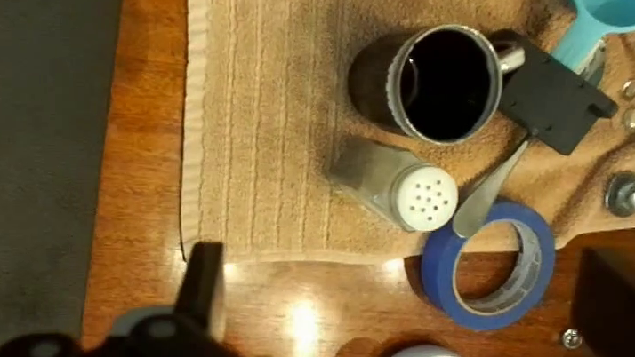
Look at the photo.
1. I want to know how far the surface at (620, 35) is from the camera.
539 millimeters
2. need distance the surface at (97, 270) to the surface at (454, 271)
283 millimeters
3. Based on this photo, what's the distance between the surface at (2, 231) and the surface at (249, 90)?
859 millimeters
